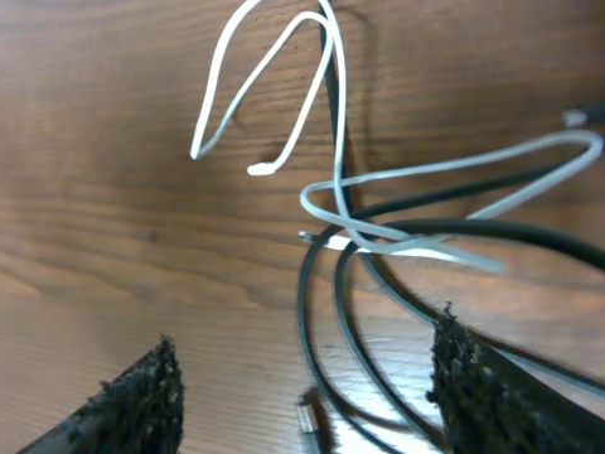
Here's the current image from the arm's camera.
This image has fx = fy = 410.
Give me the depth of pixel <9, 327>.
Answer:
11.6 inches.
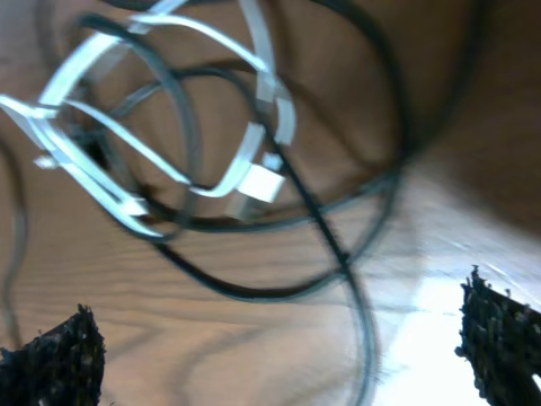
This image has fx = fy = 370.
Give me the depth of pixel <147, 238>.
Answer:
8.5 inches.
